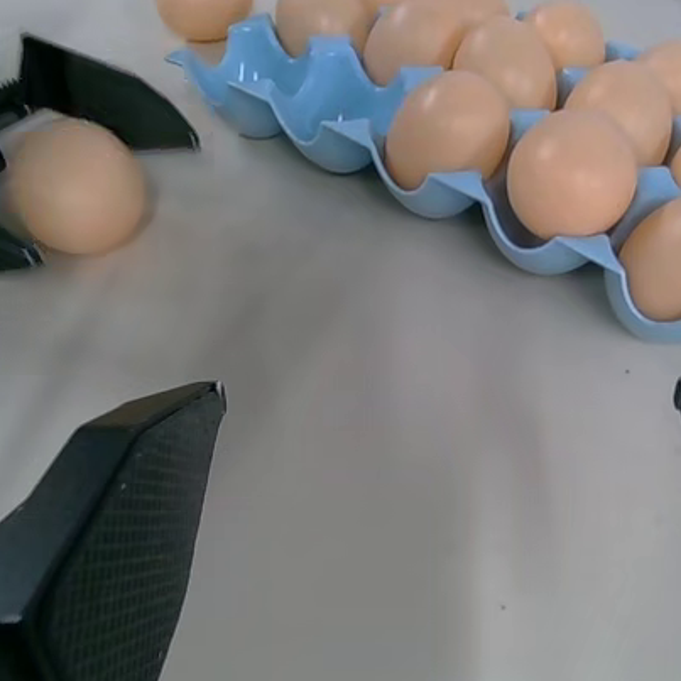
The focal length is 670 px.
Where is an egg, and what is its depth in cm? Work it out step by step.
Pixel: (572, 171)
Opposite edges: (507, 174), (636, 174)
Apparent size = 636 - 507 = 129 px
Real size ≈ 4.2 cm
Depth = focal length · real size / apparent size = 670 · 4.2 / 129 = 21.8 cm
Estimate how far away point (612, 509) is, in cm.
18.5
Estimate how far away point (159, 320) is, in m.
0.22
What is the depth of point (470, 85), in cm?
23.1
